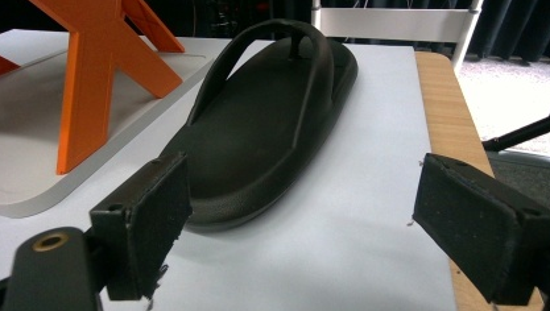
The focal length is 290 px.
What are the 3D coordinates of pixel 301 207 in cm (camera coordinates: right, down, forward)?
(1.6, 3.2, 17.4)

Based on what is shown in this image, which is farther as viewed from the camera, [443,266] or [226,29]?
[226,29]

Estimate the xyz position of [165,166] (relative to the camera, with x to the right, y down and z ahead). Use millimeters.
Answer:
(-32, 3, 84)

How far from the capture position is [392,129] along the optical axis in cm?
23.5

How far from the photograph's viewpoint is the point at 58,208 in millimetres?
180

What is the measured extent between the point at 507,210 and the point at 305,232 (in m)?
0.106

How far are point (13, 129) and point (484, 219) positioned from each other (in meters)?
0.329

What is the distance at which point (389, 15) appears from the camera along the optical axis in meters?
1.347

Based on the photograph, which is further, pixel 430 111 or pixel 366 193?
pixel 430 111

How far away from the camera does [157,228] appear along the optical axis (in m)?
0.075

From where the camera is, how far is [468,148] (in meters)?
0.237

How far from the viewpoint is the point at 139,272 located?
2.62 inches

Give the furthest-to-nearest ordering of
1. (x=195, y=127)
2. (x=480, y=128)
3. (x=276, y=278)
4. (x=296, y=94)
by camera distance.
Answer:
(x=480, y=128), (x=296, y=94), (x=195, y=127), (x=276, y=278)

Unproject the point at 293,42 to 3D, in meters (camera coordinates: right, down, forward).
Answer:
(0.019, -0.118, 0.300)

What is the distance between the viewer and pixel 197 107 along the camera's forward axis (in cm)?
21.9

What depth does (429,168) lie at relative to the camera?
92 millimetres

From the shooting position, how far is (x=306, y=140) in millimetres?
187

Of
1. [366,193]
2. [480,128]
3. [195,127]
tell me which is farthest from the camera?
[480,128]

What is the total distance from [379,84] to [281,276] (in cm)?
23.1

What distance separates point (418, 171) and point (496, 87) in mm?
1774

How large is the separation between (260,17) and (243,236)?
5.670ft

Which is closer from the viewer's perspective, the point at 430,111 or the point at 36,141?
the point at 36,141

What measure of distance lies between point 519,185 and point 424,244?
114.2 cm
